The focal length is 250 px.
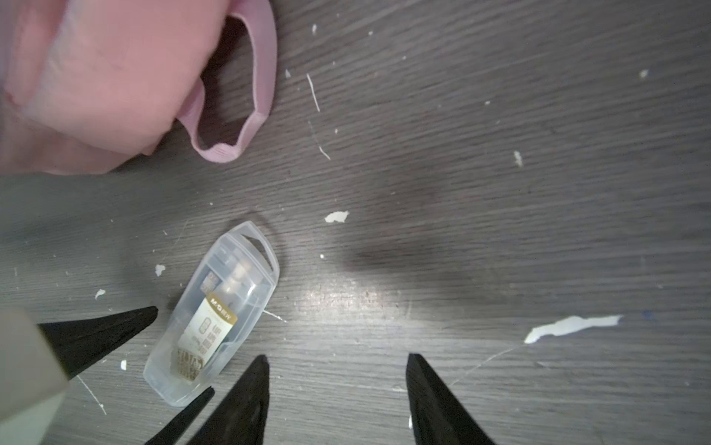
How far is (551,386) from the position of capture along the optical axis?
0.361 feet

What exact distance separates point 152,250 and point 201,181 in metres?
0.068

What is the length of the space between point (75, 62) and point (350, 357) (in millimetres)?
163

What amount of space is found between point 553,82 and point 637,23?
2.4cm

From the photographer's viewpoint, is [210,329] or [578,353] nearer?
[578,353]

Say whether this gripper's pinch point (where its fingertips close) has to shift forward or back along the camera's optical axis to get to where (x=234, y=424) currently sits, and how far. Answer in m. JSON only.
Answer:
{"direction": "back", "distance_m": 0.031}

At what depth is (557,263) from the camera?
0.328 ft

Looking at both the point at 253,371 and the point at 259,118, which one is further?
the point at 259,118

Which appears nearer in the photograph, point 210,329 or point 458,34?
point 458,34

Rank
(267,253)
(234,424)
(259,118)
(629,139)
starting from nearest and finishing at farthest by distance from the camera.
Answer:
(234,424) → (629,139) → (259,118) → (267,253)

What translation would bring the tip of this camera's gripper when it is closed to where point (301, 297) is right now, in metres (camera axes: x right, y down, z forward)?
(-0.022, -0.011, 0.048)

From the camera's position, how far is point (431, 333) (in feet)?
0.401

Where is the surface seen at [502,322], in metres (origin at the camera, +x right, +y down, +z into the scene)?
(0.071, 0.041, 0.111)

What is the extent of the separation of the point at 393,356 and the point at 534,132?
0.114 m

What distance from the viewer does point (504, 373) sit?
0.115 metres

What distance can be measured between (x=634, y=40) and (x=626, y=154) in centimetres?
3.4

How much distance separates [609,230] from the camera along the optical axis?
9.3 cm

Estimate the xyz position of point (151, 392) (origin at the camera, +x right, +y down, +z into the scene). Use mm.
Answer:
(-161, 134, 211)

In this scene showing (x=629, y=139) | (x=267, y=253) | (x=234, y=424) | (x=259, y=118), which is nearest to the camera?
(x=234, y=424)

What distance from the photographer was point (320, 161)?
0.123 metres

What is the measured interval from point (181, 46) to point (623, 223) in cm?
17.3

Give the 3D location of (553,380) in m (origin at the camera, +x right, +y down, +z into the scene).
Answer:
(0.093, 0.065, 0.109)

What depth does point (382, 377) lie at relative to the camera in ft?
0.448

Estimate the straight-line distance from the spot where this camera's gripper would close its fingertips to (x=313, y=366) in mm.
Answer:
66

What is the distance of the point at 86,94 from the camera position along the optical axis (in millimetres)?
90

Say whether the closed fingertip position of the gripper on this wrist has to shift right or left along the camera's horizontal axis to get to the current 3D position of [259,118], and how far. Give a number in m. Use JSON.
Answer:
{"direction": "left", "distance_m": 0.039}

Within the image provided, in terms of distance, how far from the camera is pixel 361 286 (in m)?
0.129
